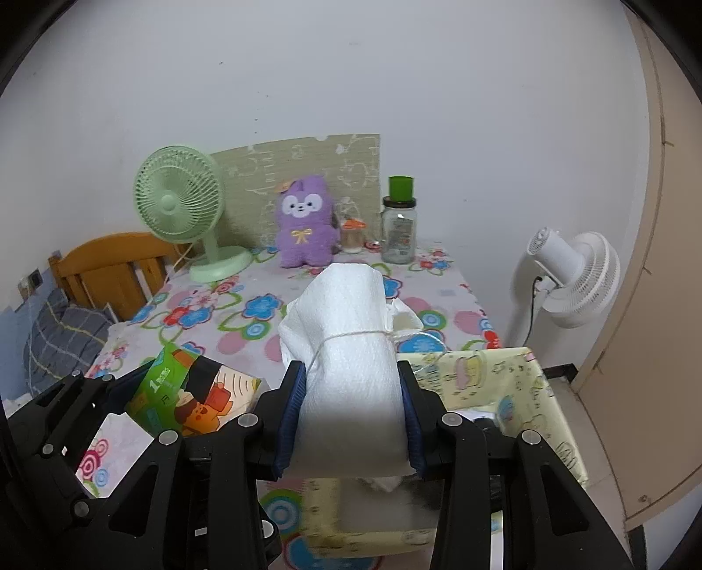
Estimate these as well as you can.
Q1. How far from the camera would you say the purple plush toy at 305,224 is? No need to be exact. Tell me briefly.
A1. The camera is separated from the purple plush toy at 305,224 by 57 centimetres.

Q2. How far from the camera would you say the spot at 388,455 is? No need to be exact. Tell me briefly.
A2. The camera is separated from the spot at 388,455 by 8 centimetres.

Q3. How far from the camera would you say the green cap at 401,188 is? No need to be exact. Tell me briefly.
A3. The camera is separated from the green cap at 401,188 by 51 centimetres.

Q4. How far from the camera would you say the spot at 461,265 is? No need to be exact. Tell me briefly.
A4. The camera is separated from the spot at 461,265 by 74 centimetres.

Q5. How far from the camera would you say the green desk fan at 184,211 is? No need to be exact. Tell me briefly.
A5. The camera is separated from the green desk fan at 184,211 by 44 centimetres.

